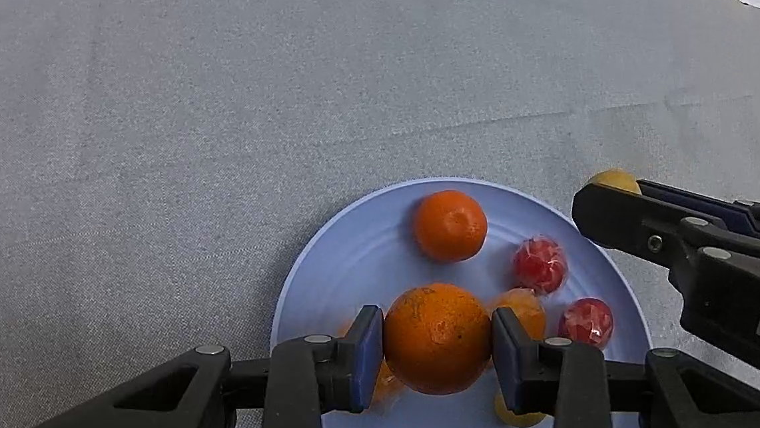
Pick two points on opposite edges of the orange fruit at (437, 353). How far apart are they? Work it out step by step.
Real span: about 3.1 cm
Opposite edges: (435, 283), (439, 394)
Span in the image = sqrt((439 - 435)^2 + (394 - 283)^2) = 111 px
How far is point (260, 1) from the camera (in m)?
0.339
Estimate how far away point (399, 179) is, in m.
0.297
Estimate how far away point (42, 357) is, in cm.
17.2
